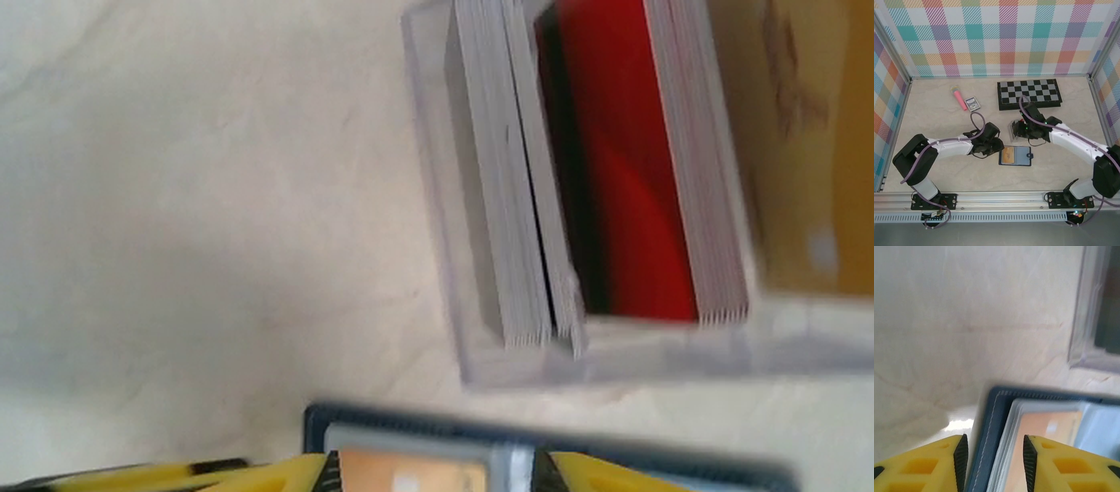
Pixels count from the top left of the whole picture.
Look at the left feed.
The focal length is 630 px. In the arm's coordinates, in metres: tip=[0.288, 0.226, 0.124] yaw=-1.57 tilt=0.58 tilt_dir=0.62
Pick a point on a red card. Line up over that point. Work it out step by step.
Red card: at (626, 167)
Where the gripper would land: (564, 360)
Offset right in the picture ≈ 0.023 m
Offset up in the picture ≈ 0.054 m
Picture right, in the arm's axes = (cos(yaw), sin(yaw)) = (cos(-1.57), sin(-1.57)) = (0.001, -1.000)
Picture up, in the arm's axes = (-sin(yaw), cos(yaw)) = (1.000, 0.001)
Move = offset right × picture right + offset up × picture up = 0.023 × (0.001, -1.000) + 0.054 × (1.000, 0.001) = (0.054, -0.023) m
Goal = tip + move = (0.288, 0.226) + (0.054, -0.023) = (0.342, 0.203) m
Distance to move = √(0.054² + (-0.023)²) = 0.059 m
Lined up before moving (within 0.02 m)? 0.059 ≥ 0.02, so no
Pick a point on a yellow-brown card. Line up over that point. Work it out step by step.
Yellow-brown card: at (802, 71)
Where the gripper would land: (564, 360)
Offset right in the picture ≈ 0.058 m
Offset up in the picture ≈ 0.070 m
Picture right, in the arm's axes = (cos(yaw), sin(yaw)) = (cos(-1.57), sin(-1.57)) = (0.001, -1.000)
Picture up, in the arm's axes = (-sin(yaw), cos(yaw)) = (1.000, 0.001)
Move = offset right × picture right + offset up × picture up = 0.058 × (0.001, -1.000) + 0.070 × (1.000, 0.001) = (0.070, -0.058) m
Goal = tip + move = (0.288, 0.226) + (0.070, -0.058) = (0.358, 0.168) m
Distance to move = √(0.070² + (-0.058)²) = 0.091 m
Lined up before moving (within 0.02 m)? 0.091 ≥ 0.02, so no
